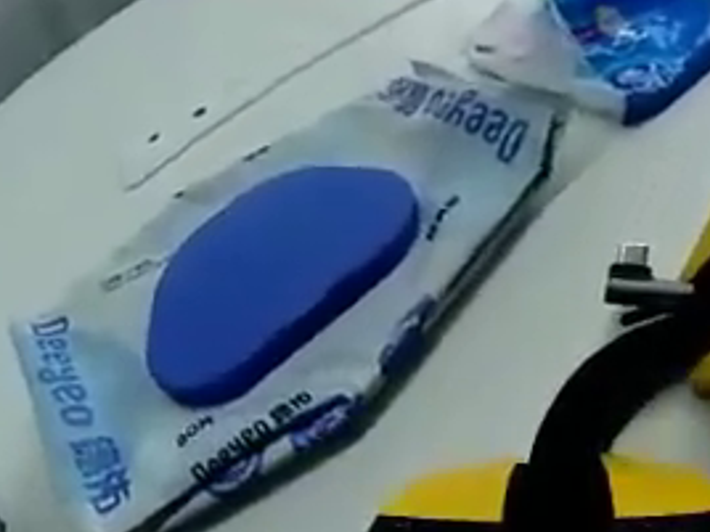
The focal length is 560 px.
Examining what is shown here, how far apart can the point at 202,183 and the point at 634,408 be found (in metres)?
0.191

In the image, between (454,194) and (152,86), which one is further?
(152,86)

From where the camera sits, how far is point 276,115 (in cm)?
29.5

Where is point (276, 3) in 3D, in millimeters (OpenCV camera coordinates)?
(-79, -217, 444)

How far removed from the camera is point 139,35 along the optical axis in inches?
22.38

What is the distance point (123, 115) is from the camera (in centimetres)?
39.6

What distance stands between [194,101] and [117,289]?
0.182 meters

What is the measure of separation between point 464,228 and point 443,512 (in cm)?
10.4

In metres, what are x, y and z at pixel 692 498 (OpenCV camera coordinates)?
(0.053, 0.041, 0.075)

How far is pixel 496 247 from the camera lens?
177 mm

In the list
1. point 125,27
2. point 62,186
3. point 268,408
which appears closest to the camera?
point 268,408

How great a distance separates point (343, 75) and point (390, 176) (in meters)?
0.124

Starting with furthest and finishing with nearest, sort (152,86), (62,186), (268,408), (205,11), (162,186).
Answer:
1. (205,11)
2. (152,86)
3. (62,186)
4. (162,186)
5. (268,408)

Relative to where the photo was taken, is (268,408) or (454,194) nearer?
(268,408)

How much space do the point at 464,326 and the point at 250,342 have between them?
6.7cm

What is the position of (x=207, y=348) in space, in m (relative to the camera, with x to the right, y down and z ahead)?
(-0.049, 0.026, 0.178)

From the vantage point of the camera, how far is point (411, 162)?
0.211 meters

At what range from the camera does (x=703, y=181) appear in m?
0.161

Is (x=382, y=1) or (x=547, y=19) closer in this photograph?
(x=547, y=19)

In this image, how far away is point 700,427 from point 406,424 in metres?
0.077

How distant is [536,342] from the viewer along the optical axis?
0.149 m

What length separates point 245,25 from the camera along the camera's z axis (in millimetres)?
433

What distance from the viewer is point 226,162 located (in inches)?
11.04
